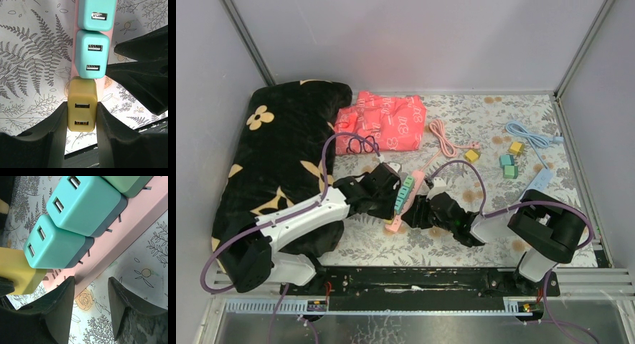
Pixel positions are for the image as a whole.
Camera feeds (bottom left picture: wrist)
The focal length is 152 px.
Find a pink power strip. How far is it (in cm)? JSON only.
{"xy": [138, 214], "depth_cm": 11.3}
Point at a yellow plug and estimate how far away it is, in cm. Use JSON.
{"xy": [14, 270], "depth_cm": 12.1}
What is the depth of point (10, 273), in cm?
12.0
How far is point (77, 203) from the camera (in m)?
0.09
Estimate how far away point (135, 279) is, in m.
0.14
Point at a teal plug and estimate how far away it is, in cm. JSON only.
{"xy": [58, 244], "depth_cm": 11.0}
